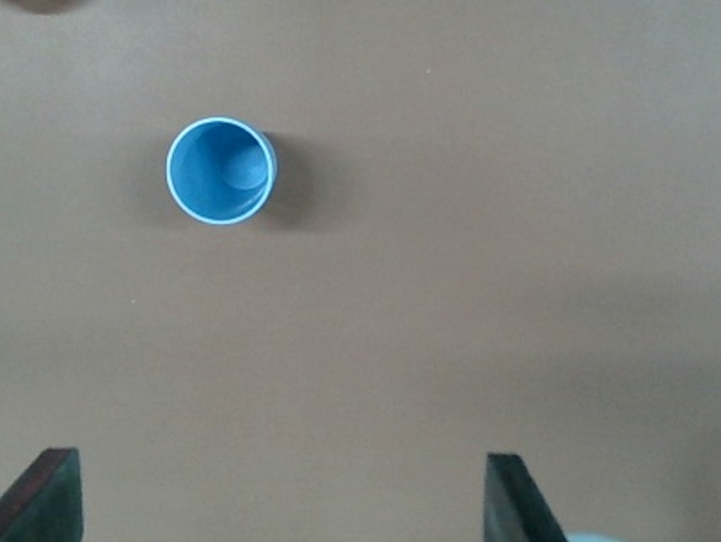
> Please tell me the depth of point (569, 130) as seen from the camera. Report lengths in mm.
595
> Looking at this photo, what's the depth of point (373, 187) (mm)?
607
> Am I right that point (469, 48) is closer to the camera than point (363, 512), or not? Reply YES or NO.
YES.
> Please tell me the depth of point (386, 388) as seen from the camera. Report lengths in mm.
649
> Determine whether point (148, 455) is positioned farther from the camera than point (304, 39). Reply YES or NO.
YES.
> Estimate how far point (469, 48) lies from point (148, 455) in the physical scene. Report lengths in mm.
480
